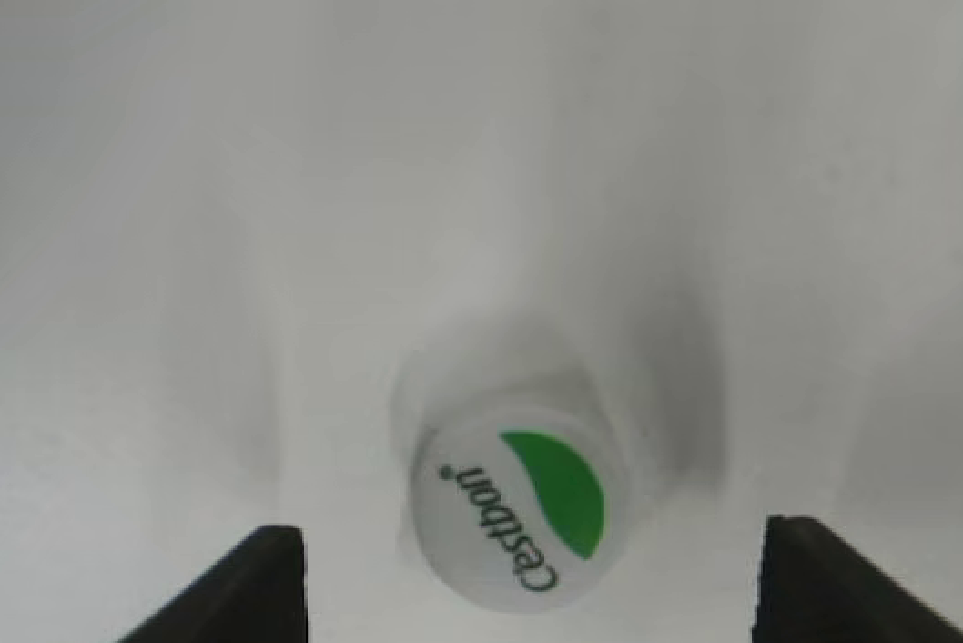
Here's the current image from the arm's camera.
Query: Which horizontal and vertical shift centers the end effector on the cap seen at column 514, row 492? In mm, please. Count left and up as positive.
Result: (3, 14)
Query: Report the depth value at the cap seen at column 514, row 492. In mm, please.
Result: 117
